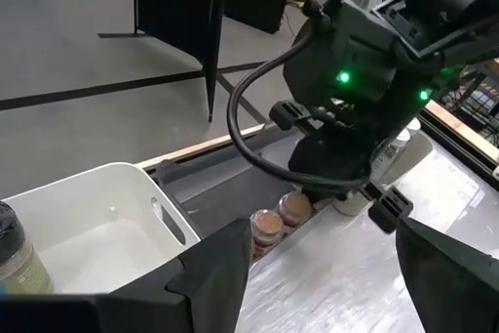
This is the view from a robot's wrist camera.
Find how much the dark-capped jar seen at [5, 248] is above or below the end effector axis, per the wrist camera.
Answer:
From the hand camera's perspective, the dark-capped jar seen at [5, 248] is offset from the gripper centerline by 55mm down.
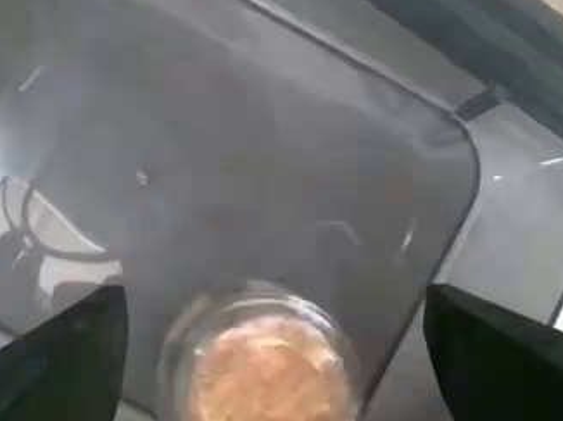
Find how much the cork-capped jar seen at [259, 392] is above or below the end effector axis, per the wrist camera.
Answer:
From the hand camera's perspective, the cork-capped jar seen at [259, 392] is offset from the gripper centerline by 10mm down.
